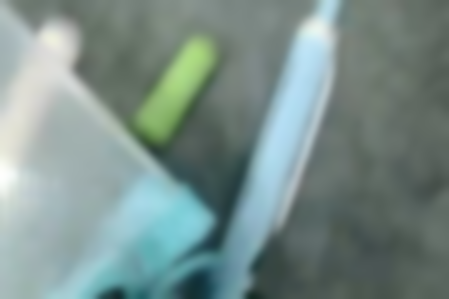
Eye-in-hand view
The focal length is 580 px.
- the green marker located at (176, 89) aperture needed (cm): 1
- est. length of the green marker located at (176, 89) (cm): 3
